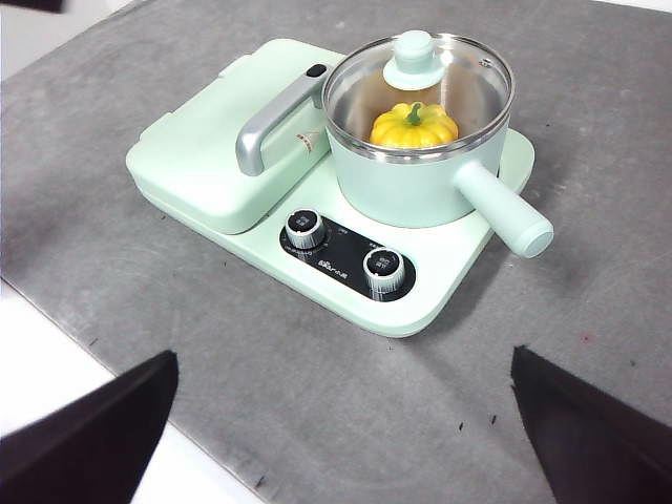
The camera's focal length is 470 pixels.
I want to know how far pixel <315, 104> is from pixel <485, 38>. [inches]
Roughly 13.9in.
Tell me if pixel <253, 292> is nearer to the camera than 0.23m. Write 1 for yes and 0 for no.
0
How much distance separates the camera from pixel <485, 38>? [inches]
Roughly 26.5in.
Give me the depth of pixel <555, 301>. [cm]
Roughly 42.1cm.
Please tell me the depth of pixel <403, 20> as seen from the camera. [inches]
Roughly 28.7in.
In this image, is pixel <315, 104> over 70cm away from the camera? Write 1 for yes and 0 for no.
0
